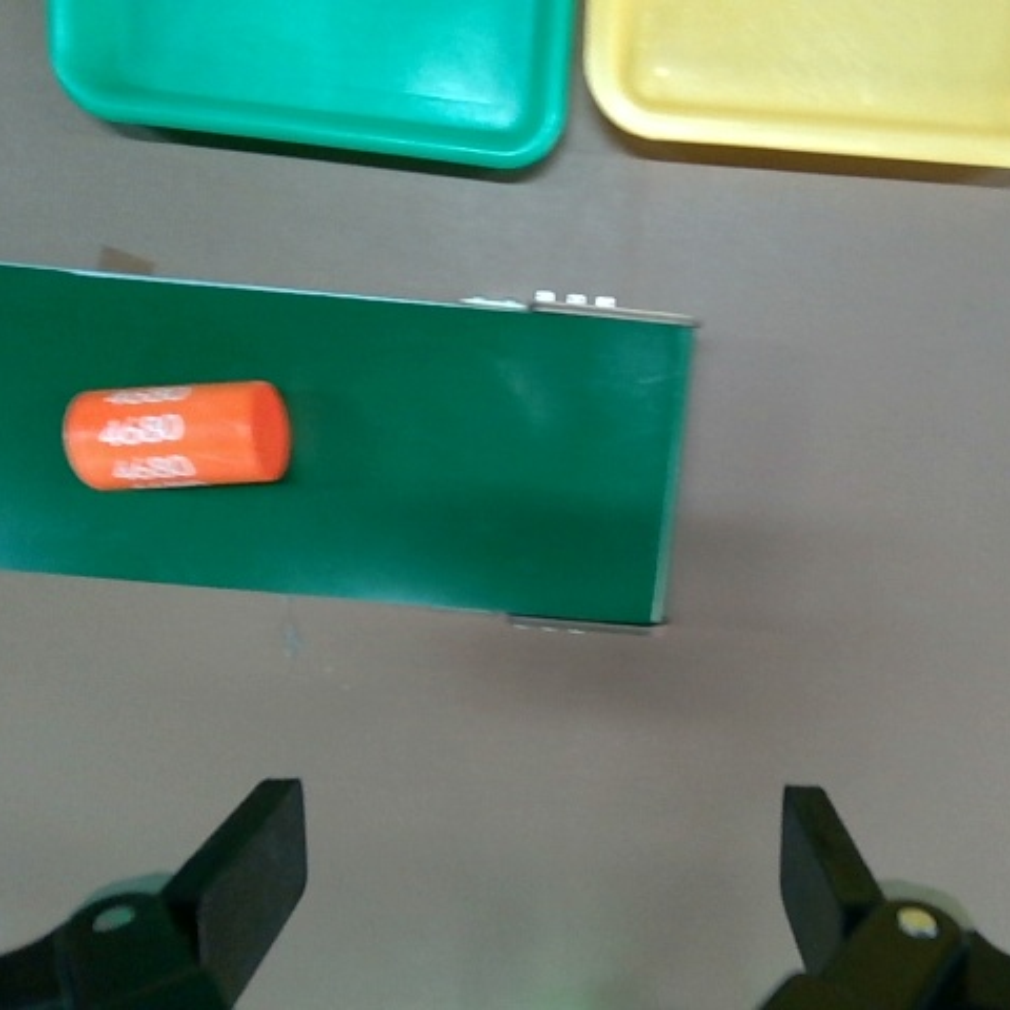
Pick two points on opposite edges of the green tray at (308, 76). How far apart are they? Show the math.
True size ≈ 24.9 cm
Edges: (62, 85), (569, 85)
Size in the image = 569 − 62 = 507 px
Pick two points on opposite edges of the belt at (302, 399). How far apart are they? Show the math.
True size ≈ 14.6 cm
Edges: (288, 592), (311, 294)
Size in the image = √((311 − 288)² + (592 − 294)²) = 299 px
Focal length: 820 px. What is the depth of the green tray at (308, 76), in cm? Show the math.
Distance = focal length × true size / size in the image = 820 × 24.9 / 507 = 40.3 cm
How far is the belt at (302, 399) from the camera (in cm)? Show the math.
Distance = focal length × true size / size in the image = 820 × 14.6 / 299 = 40.0 cm
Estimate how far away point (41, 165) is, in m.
0.426
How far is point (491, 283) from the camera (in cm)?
44.2
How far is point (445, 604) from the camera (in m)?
0.409
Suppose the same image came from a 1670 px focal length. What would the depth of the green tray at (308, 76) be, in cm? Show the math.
Distance = focal length × true size / size in the image = 1670 × 24.9 / 507 = 82.0 cm
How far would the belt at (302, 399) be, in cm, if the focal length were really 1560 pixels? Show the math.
Distance = focal length × true size / size in the image = 1560 × 14.6 / 299 = 76.2 cm
